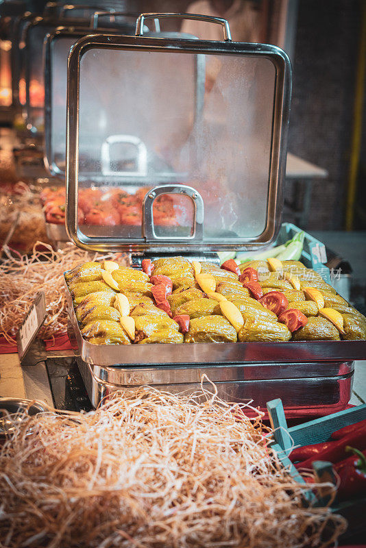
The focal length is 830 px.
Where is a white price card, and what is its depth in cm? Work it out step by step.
Pixel: (31, 324)
Edge pixels: (19, 358), (44, 292)
Apparent span = √((44 − 19)² + (358 − 292)²) = 71 px
Actual span ≈ 10.5 cm
Depth = focal length × actual span ÷ apparent span = 830 × 10.5 ÷ 71 = 122.7 cm
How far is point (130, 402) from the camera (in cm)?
107.0
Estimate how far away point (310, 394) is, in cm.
111.8
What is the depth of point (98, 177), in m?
1.49
